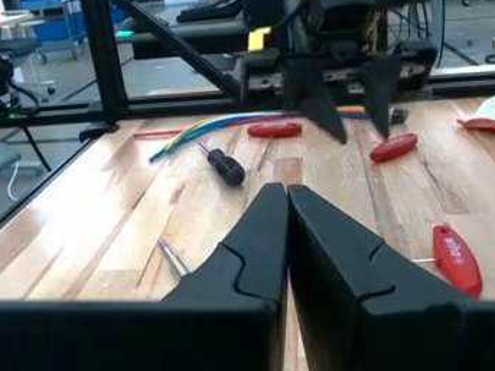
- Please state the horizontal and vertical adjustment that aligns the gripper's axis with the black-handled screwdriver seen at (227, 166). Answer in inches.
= left 1.0 and down 6.9
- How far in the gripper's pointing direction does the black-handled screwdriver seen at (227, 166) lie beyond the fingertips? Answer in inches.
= 15.6
